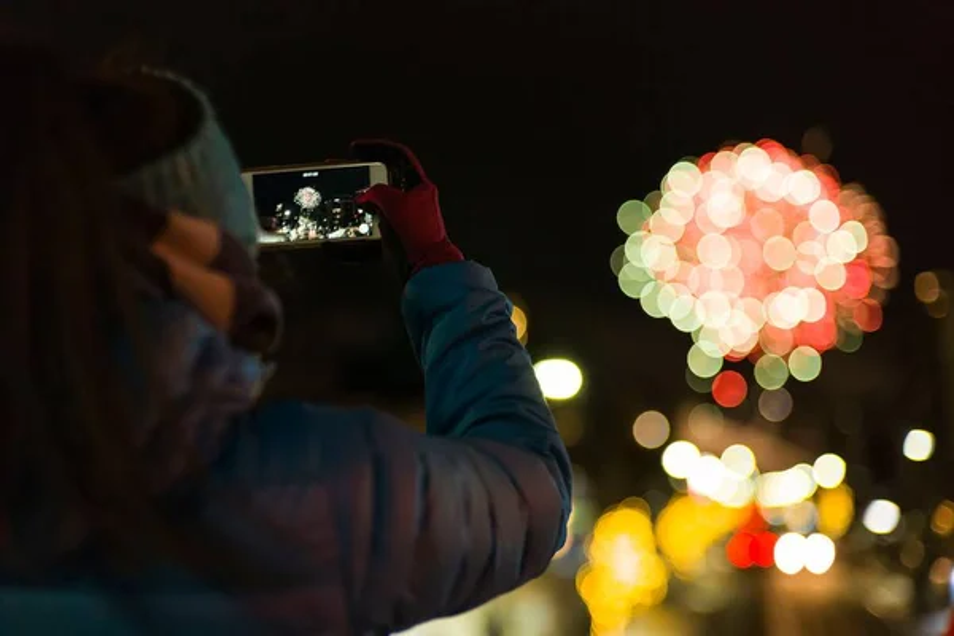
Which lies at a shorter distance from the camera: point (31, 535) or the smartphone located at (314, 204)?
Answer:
point (31, 535)
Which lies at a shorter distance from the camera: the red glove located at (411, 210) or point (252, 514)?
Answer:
point (252, 514)
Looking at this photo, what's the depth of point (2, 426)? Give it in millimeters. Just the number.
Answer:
1130
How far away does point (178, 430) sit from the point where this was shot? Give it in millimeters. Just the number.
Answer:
1160
